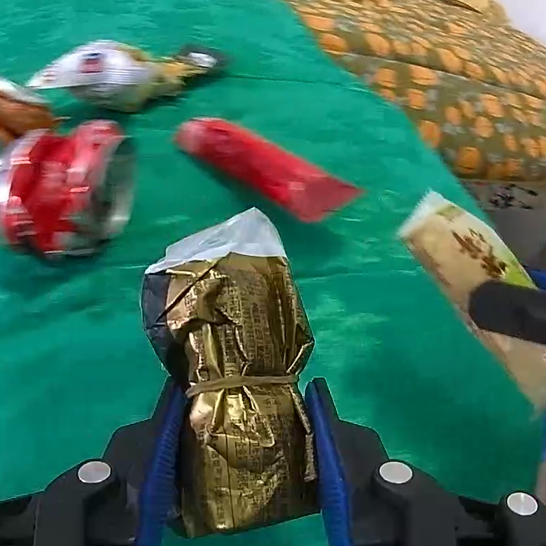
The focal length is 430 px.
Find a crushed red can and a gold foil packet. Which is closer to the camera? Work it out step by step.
Crushed red can: pixel (59, 195), depth ≈ 17.1 cm
Gold foil packet: pixel (227, 325), depth ≈ 10.9 cm
Comparison: 10.9 < 17.1
Closer to the camera: gold foil packet
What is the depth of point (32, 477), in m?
0.133
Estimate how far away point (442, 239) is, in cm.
14.2
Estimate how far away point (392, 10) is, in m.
0.775
